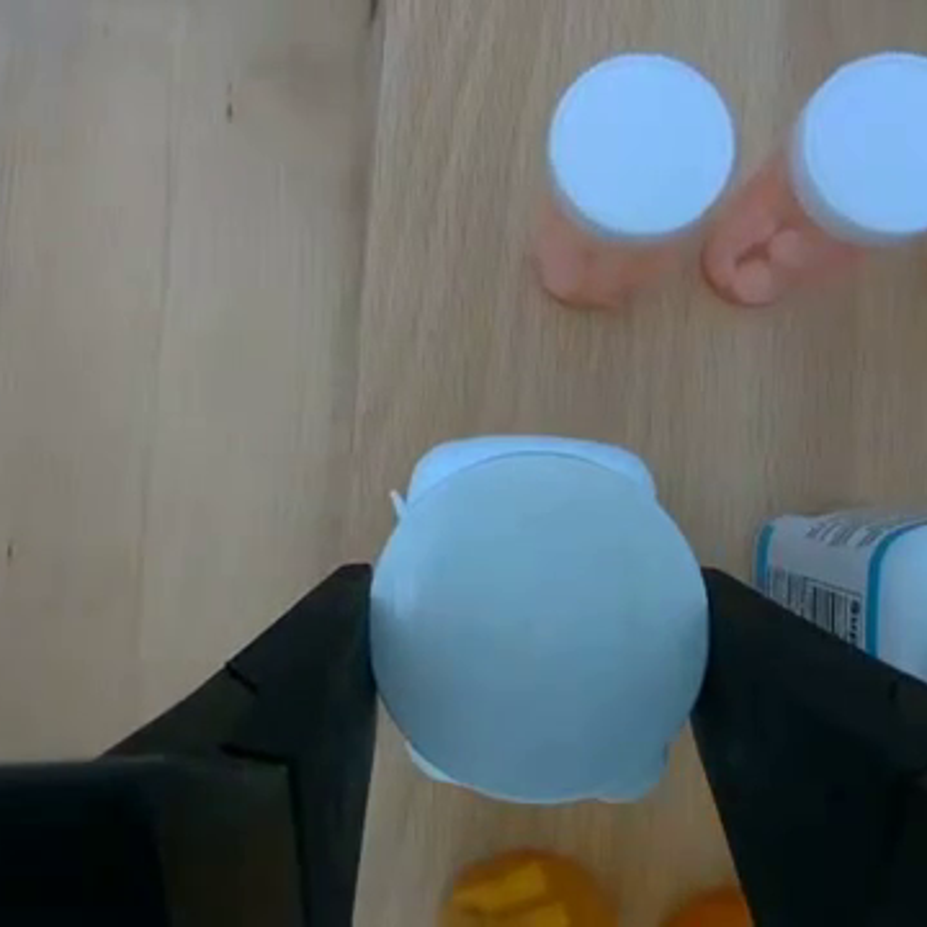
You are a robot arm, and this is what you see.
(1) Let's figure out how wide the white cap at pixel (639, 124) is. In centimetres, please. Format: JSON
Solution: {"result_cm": 2.6}
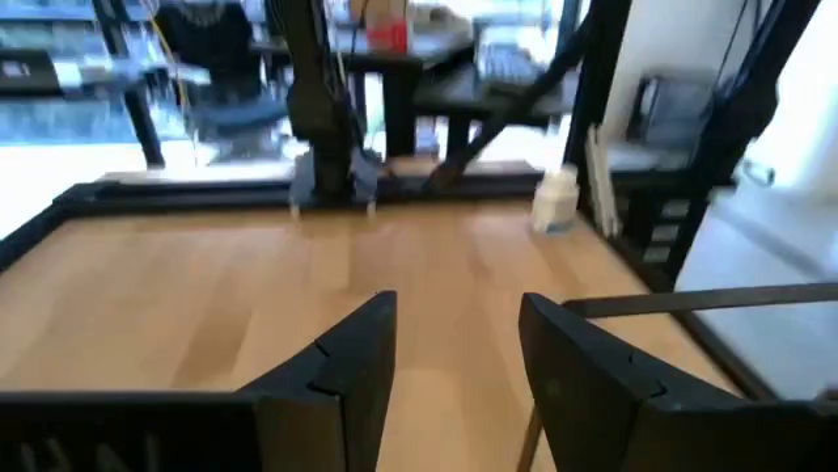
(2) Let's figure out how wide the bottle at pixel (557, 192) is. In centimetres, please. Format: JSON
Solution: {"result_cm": 5.4}
